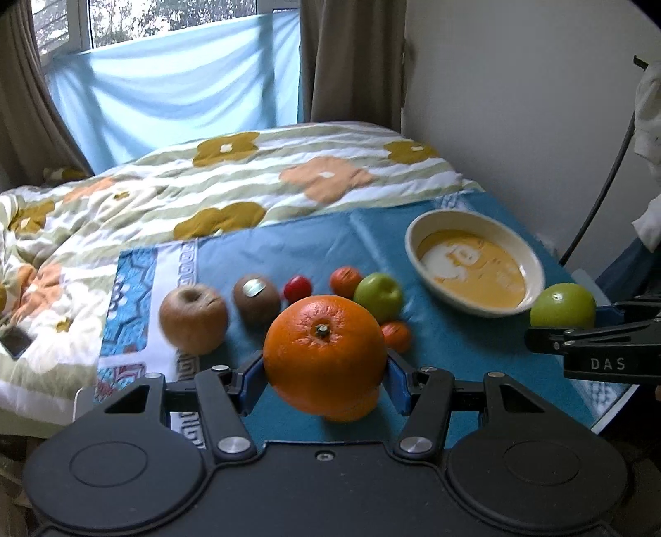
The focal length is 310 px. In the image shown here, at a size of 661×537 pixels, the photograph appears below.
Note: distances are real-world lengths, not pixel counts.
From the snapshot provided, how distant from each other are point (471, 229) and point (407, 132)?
4.099 feet

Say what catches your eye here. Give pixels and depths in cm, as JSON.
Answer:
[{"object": "teal tablecloth", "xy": [459, 355], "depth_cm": 29.6}]

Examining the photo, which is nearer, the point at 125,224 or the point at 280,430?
the point at 280,430

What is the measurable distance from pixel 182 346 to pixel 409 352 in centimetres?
22.3

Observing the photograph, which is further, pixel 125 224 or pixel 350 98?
pixel 350 98

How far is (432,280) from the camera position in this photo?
325 mm

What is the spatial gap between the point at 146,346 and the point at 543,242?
109.9 cm

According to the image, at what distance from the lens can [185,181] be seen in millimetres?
942

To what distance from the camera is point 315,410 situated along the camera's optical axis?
0.12 meters

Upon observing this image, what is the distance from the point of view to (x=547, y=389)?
0.851 feet

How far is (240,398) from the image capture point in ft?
0.33

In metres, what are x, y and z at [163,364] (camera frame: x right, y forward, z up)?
(-0.169, 0.284, -0.081)

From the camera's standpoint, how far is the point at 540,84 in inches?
25.14

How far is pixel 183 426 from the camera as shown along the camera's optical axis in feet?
0.79

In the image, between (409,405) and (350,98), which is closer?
(409,405)

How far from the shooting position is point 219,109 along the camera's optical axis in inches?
51.85

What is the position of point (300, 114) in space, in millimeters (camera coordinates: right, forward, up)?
(-130, 1446, 908)

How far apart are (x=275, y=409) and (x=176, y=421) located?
0.10m
